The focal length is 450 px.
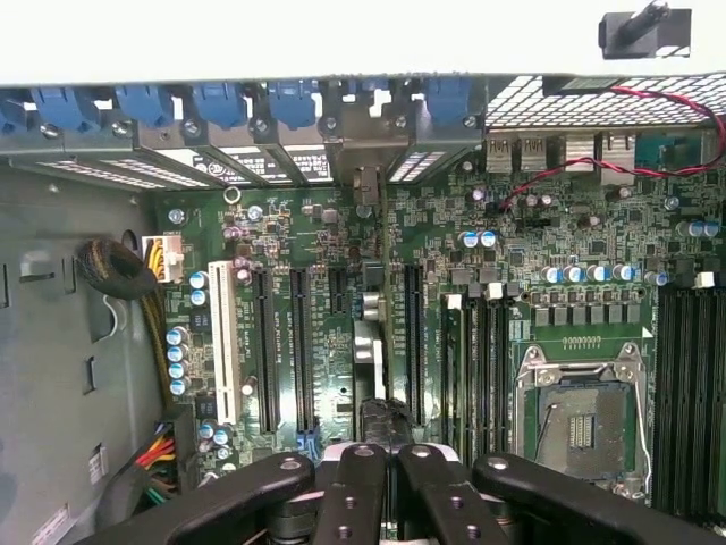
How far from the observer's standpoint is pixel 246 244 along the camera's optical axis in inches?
9.43

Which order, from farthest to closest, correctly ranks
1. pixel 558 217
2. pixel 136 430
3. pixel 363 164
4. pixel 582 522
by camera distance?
pixel 558 217
pixel 136 430
pixel 363 164
pixel 582 522

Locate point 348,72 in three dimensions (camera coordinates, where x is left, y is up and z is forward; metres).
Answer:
(0.003, 0.041, 0.089)

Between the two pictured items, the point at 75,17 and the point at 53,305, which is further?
the point at 53,305

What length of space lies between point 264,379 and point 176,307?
0.062 meters

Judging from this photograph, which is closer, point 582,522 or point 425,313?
point 582,522

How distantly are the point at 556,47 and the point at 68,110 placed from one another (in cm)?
12.1

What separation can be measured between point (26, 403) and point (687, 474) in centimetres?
32.9

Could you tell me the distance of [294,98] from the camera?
117mm

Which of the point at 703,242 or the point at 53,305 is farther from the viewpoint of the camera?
the point at 703,242

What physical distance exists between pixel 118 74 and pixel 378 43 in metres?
0.052

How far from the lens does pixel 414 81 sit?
0.119 meters

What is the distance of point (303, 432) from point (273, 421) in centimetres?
1.7

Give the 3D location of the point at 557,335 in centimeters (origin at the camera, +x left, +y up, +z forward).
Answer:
(-10.9, -3.2, 24.9)

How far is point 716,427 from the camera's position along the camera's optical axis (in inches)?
10.06

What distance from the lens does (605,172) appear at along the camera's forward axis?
213 millimetres

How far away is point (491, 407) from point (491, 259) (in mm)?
83

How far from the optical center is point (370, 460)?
10.6cm

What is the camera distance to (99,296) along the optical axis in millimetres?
192

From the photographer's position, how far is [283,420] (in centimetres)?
24.7

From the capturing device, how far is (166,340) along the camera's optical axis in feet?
0.796

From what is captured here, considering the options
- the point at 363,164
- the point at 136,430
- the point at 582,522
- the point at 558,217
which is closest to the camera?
the point at 582,522

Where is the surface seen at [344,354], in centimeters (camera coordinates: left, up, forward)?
(1.0, -4.2, 24.6)
